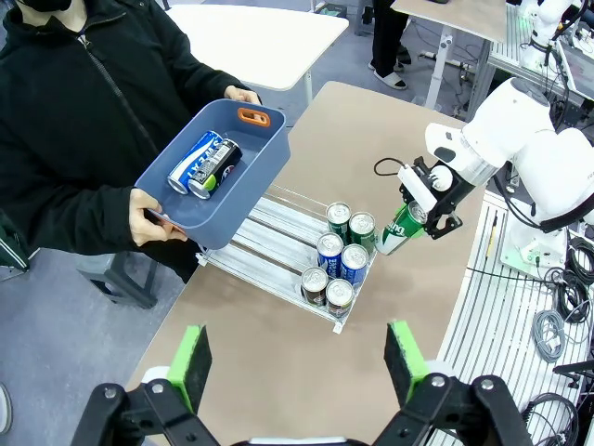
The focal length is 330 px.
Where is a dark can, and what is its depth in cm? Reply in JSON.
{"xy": [217, 166], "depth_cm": 59.2}
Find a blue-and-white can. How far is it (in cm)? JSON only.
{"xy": [205, 148], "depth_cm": 61.0}
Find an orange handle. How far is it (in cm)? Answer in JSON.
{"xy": [258, 118], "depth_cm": 63.7}
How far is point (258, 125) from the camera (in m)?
0.651
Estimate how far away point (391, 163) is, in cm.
89.6
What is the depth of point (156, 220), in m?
0.556
